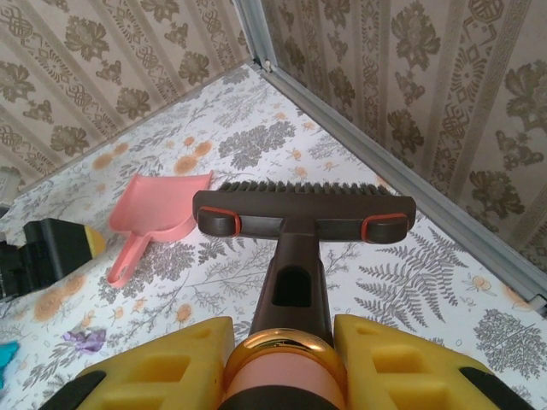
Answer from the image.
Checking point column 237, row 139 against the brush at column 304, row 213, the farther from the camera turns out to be point column 237, row 139.
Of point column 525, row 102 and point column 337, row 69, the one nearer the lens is point column 525, row 102.
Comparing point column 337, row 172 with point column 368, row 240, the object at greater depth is point column 337, row 172.
